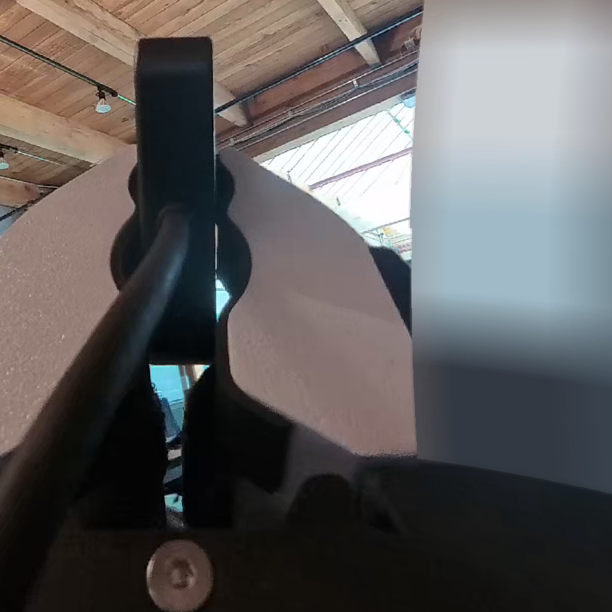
The distance between the lens and the surface at (85,342) is 75 mm.
The distance between the lens and the surface at (85,527) is 70 mm.
The distance between the lens and the surface at (351,317) is 86 mm.
The distance between the lens and the surface at (329,340) is 82 mm.
The distance between the lens and the surface at (298,534) is 60 mm.
Between the surface at (85,527) and the surface at (351,317), the distance is 45 mm.
